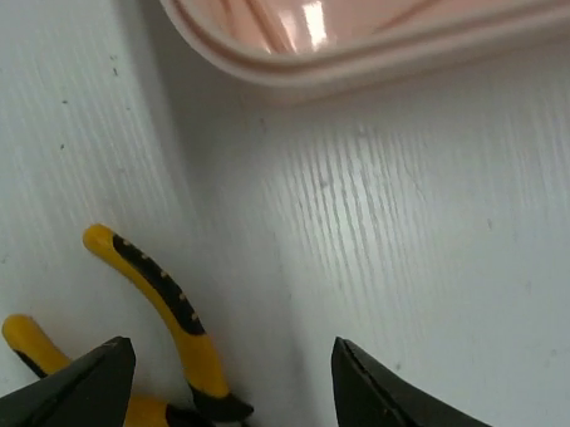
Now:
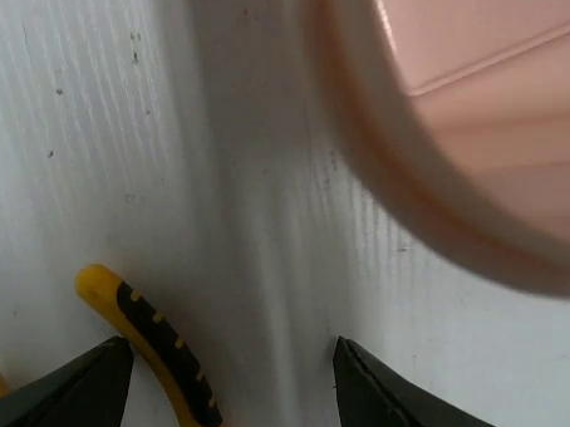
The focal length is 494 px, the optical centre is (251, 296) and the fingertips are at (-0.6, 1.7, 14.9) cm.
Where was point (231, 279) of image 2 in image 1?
[200, 220]
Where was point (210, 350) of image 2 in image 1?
[188, 276]
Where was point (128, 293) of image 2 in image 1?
[121, 240]
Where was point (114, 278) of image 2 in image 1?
[110, 231]
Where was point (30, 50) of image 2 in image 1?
[42, 76]
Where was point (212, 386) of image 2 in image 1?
[193, 304]
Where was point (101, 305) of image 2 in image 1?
[102, 248]
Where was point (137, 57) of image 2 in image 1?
[116, 71]
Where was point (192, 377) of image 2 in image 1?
[176, 297]
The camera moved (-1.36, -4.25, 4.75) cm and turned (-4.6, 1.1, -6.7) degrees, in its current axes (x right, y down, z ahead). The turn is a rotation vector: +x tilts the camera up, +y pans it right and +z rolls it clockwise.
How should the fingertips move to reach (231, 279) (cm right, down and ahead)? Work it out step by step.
In image 1: (200, 220)
Lens distortion: small
Corrected for the turn = (200, 220) rotated by (4.6, -1.1, 6.7) degrees = (201, 173)
Shift in y = 173 - 279 = -106 px
Pixels from centre = 173 - 296 = -123 px
Depth = (focal length * move down - pixels from centre * move ahead) / shift = (494 * (-4.25) - (-123) * 4.75) / (-106) = (-2099.5 - (-584.25)) / (-106) = -1515.25 / (-106) = 14.3 cm
Right of the camera = (x - centre x) * depth / focal length = (231 - 251) * 14.3 / 494 = -0.6 cm
Down from the camera = (y - centre y) * depth / focal length = (279 - 296) * 14.3 / 494 = -0.5 cm
From the fingertips = (right, down, depth) - fingertips = (-0.6, -0.5, 14.3) - (-0.6, 1.7, 14.9) = (0.0, -2.2, -0.6) cm
Between the fingers? no
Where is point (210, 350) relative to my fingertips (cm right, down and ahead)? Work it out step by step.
In image 1: (188, 276)
Lens distortion: small
Corrected for the turn = (188, 276) rotated by (4.6, -1.1, 6.7) degrees = (183, 228)
Shift in y = 228 - 350 = -122 px
Pixels from centre = 228 - 296 = -68 px
Depth = (focal length * move down - pixels from centre * move ahead) / shift = (494 * (-4.25) - (-68) * 4.75) / (-122) = (-2099.5 - (-323)) / (-122) = -1776.5 / (-122) = 14.6 cm
Right of the camera = (x - centre x) * depth / focal length = (210 - 251) * 14.6 / 494 = -1.2 cm
Down from the camera = (y - centre y) * depth / focal length = (350 - 296) * 14.6 / 494 = 1.6 cm
From the fingertips = (right, down, depth) - fingertips = (-1.2, 1.6, 14.6) - (-0.6, 1.7, 14.9) = (-0.6, -0.1, -0.3) cm
Between the fingers? yes
